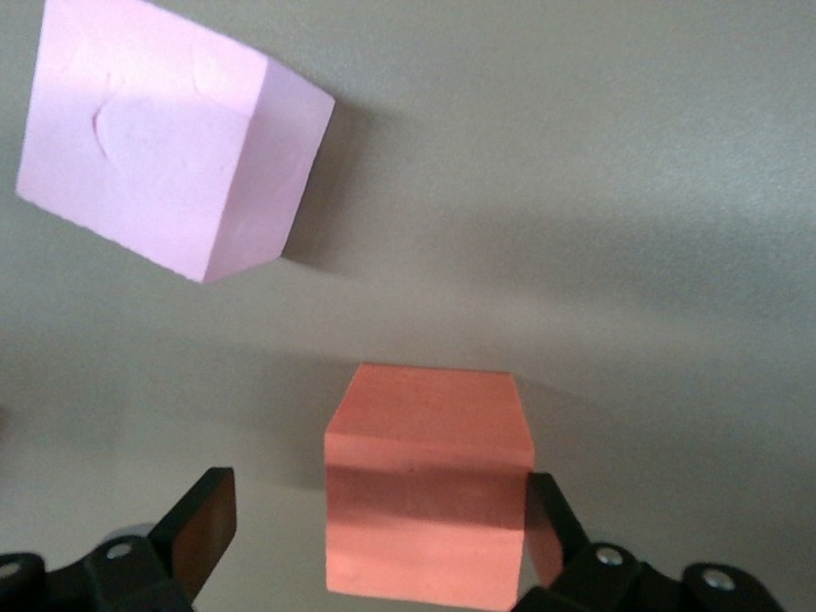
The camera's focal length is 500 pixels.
Aligning the TCP with the orange-red block at pixel (426, 485) requires a shift to the right.
